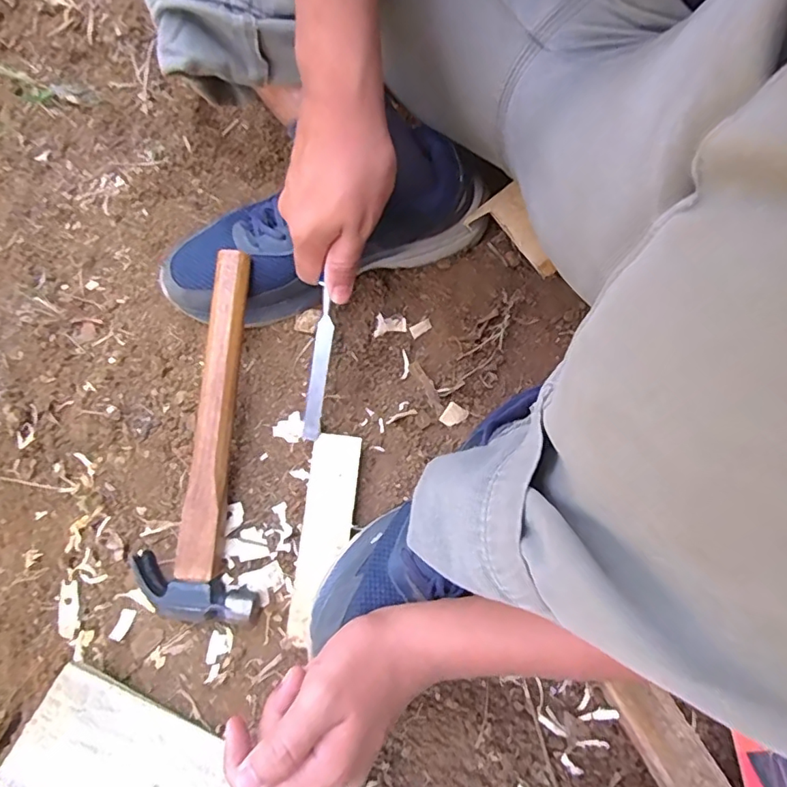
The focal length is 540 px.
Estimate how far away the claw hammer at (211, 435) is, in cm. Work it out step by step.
Opposite edges: (223, 249), (233, 624)
Physical size across the view ≈ 29.0 cm
Size in pixels = √((233 - 223)² + (624 - 249)²) = 375 px
Distance from the camera = focal length × physical size / size in pixels = 540 × 29.0 / 375 = 41.8 cm
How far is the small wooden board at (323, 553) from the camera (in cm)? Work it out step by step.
Opposite edges: (339, 435), (308, 649)
Physical size across the view ≈ 16.8 cm
Size in pixels = √((339 - 308)² + (649 - 435)²) = 216 px
Distance from the camera = focal length × physical size / size in pixels = 540 × 16.8 / 216 = 42.0 cm
